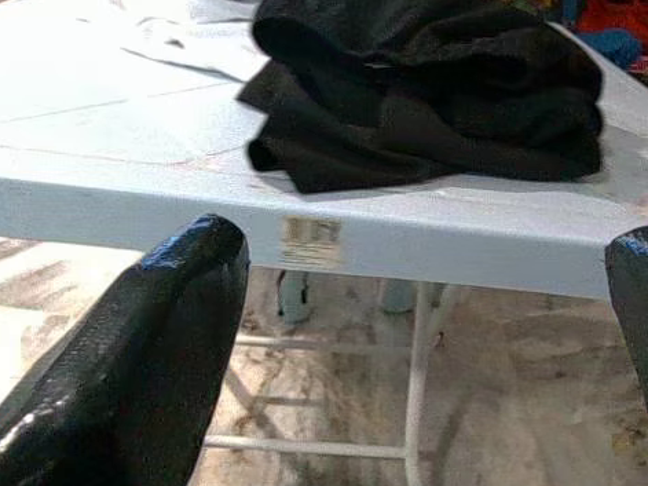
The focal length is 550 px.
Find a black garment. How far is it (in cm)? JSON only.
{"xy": [427, 92], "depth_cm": 36.2}
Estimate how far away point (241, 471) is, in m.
0.98
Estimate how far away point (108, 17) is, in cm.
61.3
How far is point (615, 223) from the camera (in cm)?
33.2
